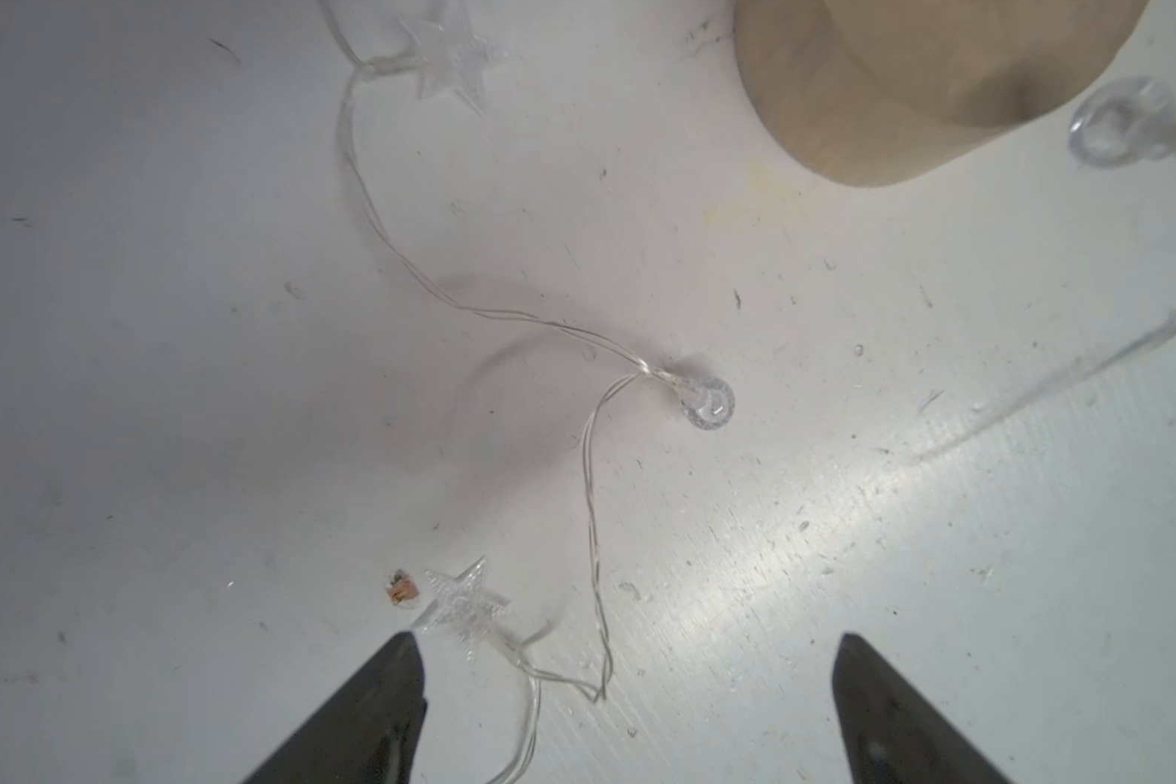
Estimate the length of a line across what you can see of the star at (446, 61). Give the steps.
True size ≈ 2.8 cm
Endpoints: (418, 69), (499, 48)
Apparent size = √((499 - 418)² + (69 - 48)²) = 84 px
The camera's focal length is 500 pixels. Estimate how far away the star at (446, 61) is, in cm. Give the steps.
Distance = focal length × true size / apparent size = 500 × 2.8 / 84 = 16.7 cm
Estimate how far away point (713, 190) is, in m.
0.176
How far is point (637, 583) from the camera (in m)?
0.181
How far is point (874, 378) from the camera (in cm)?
18.4
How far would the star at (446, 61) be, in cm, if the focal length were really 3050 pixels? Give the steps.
Distance = focal length × true size / apparent size = 3050 × 2.8 / 84 = 101.7 cm
